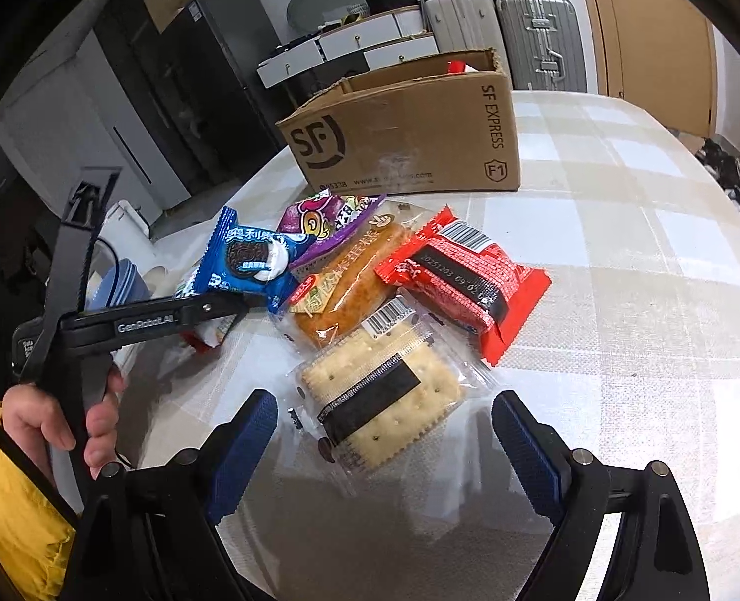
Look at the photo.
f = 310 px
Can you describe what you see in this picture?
Two black grippers, one held by a person's hand, reach toward a pile of wrapped snacks, including a square cracker and a blue cookie packet, with an open cardboard box behind them.
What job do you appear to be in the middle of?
I seem to be picking up or sorting individually wrapped snacks with a pair of grippers.
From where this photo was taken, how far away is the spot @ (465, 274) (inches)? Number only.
5.7
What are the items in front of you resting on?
They are on a table covered with a beige and white checked cloth.
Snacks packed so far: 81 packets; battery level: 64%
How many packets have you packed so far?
I have packed 81 packets so far.
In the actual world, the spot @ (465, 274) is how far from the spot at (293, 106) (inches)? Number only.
78.5
